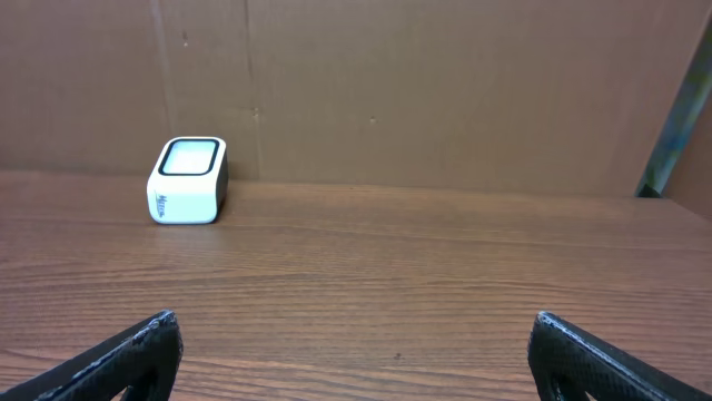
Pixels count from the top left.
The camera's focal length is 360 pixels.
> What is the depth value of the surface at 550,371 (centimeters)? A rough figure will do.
9 cm
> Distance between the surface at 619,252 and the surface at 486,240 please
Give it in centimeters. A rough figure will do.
17 cm
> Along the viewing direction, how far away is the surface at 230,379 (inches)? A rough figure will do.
11 in
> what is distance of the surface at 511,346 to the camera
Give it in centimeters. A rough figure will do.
32 cm
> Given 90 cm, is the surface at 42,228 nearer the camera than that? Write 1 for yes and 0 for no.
1
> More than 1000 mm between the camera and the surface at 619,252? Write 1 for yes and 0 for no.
0
